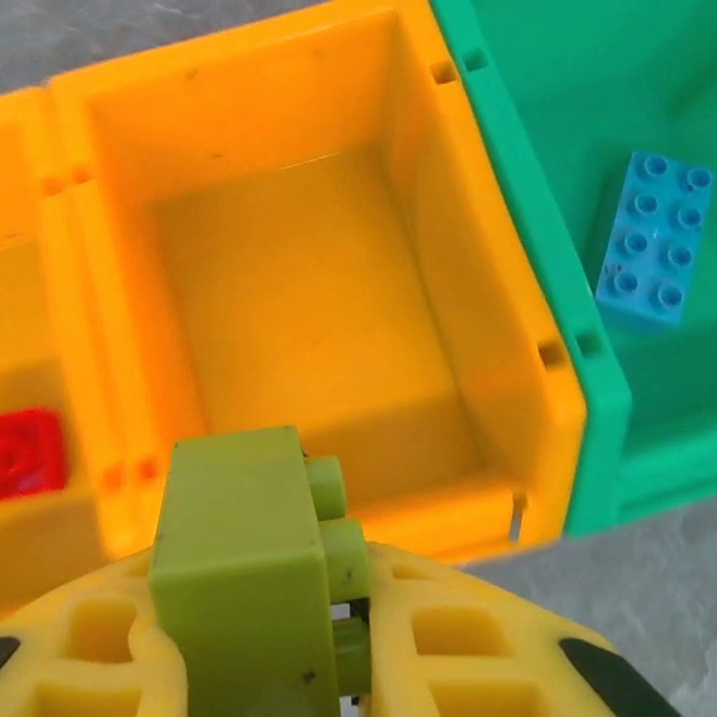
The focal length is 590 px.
Query: Ranking the objects by how close they appear to the image's bottom edge, closest first, does the lime green brick at (242, 545) rank above the light blue brick at (653, 241)?
A) yes
B) no
Result: A
Query: If the gripper were directly over the light blue brick at (653, 241) but should be over the lime green brick at (242, 545), which way should it shift to correct the error, right or left?
A) right
B) left
Result: B
Query: Suppose both were swapped for identical balls at the same spots. Which ball would appear larger, the light blue brick at (653, 241) or the lime green brick at (242, 545)?
A) the lime green brick
B) the light blue brick
Result: A
Query: Rebuilding this photo as paper cutout layers, should the lime green brick at (242, 545) be placed in front of the light blue brick at (653, 241)?
A) yes
B) no
Result: A
Query: Is the pixel column number of the light blue brick at (653, 241) higher than that of the image's centre column?
A) no
B) yes
Result: B
Query: If you covered the half of the photo that does show the lime green brick at (242, 545), which half would stay visible, right or left?
A) right
B) left
Result: A
